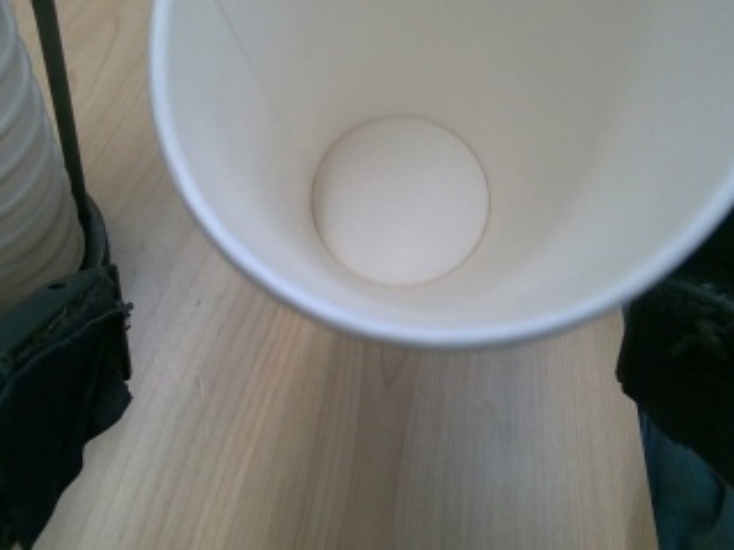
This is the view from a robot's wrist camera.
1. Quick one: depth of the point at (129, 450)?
~185 millimeters
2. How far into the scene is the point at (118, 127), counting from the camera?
~272 millimeters
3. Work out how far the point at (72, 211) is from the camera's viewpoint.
~195 millimeters
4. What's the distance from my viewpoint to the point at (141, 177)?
~257 millimeters
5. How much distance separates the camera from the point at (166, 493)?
~181 millimeters
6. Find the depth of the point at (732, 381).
~73 millimeters
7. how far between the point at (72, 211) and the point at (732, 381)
~215 millimeters
